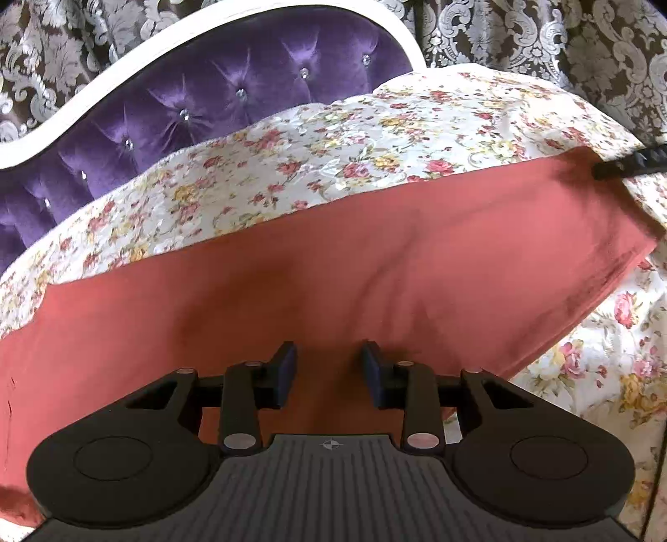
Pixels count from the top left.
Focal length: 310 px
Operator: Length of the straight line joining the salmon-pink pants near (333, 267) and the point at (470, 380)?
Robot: 13.3 centimeters
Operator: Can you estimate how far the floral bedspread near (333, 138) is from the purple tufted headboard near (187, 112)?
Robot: 22.8 centimeters
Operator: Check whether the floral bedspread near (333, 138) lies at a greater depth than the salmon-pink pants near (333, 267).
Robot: yes
